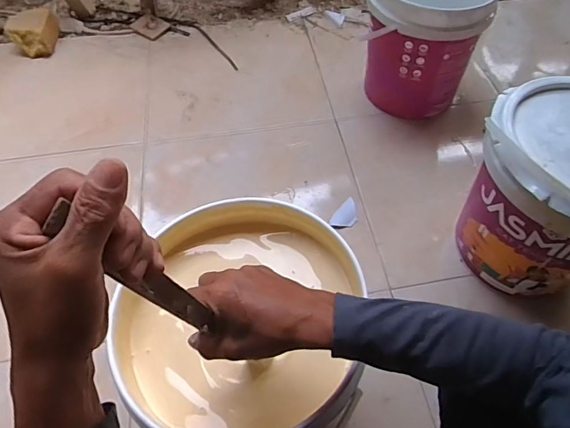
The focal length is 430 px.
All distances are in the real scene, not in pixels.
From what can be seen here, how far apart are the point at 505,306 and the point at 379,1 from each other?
71.0 cm

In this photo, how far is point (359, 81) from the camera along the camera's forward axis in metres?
1.179

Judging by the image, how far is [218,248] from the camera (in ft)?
1.966

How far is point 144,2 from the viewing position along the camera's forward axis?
1368mm

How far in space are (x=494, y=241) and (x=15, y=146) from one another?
1.117 meters

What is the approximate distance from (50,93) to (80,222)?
1.134 meters

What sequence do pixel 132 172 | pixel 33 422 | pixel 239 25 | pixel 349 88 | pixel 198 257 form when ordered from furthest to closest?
pixel 239 25, pixel 349 88, pixel 132 172, pixel 198 257, pixel 33 422

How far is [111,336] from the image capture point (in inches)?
19.54

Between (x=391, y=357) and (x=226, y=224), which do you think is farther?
(x=226, y=224)

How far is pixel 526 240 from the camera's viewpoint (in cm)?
69.4

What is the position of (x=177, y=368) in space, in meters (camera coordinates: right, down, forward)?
(-0.126, 0.184, 0.541)

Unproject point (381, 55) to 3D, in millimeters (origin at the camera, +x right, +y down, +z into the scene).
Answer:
(236, -385, 998)

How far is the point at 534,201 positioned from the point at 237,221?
43.4cm

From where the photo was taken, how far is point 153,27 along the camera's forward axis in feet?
4.441

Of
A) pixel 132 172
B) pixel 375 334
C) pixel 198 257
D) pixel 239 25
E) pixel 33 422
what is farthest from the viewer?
pixel 239 25

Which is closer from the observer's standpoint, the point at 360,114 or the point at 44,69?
the point at 360,114

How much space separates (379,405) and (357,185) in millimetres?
476

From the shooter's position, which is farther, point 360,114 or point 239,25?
point 239,25

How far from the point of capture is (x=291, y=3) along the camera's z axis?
1.459 metres

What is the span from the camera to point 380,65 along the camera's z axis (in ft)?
3.355

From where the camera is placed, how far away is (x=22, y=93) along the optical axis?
120.2 centimetres

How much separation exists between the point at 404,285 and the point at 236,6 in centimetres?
109.5

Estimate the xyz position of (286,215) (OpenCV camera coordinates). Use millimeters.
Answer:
(3, 1, 588)
